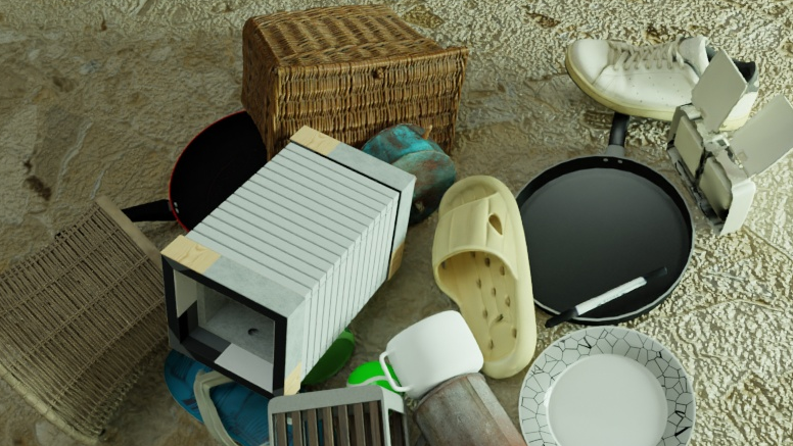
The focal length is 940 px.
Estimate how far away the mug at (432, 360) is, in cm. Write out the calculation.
Opposite edges: (384, 373), (473, 335)
True size across the line of sight ~ 10.5 cm
Apparent size = sqrt((473 - 384)**2 + (373 - 335)**2) = 97 px
Distance = focal length * true size / apparent size = 940 * 10.5 / 97 = 101.8 cm
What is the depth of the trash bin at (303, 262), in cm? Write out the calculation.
Opposite edges: (367, 153), (198, 362)
True size across the line of sight ~ 28.8 cm
Apparent size = sqrt((367 - 198)**2 + (362 - 153)**2) = 269 px
Distance = focal length * true size / apparent size = 940 * 28.8 / 269 = 100.6 cm
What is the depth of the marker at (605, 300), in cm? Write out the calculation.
Opposite edges: (545, 325), (667, 270)
True size across the line of sight ~ 15.1 cm
Apparent size = sqrt((667 - 545)**2 + (325 - 270)**2) = 134 px
Distance = focal length * true size / apparent size = 940 * 15.1 / 134 = 105.9 cm
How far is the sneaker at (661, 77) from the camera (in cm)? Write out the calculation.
Opposite edges: (566, 59), (756, 91)
True size across the line of sight ~ 23.4 cm
Apparent size = sqrt((756 - 566)**2 + (91 - 59)**2) = 193 px
Distance = focal length * true size / apparent size = 940 * 23.4 / 193 = 114.0 cm
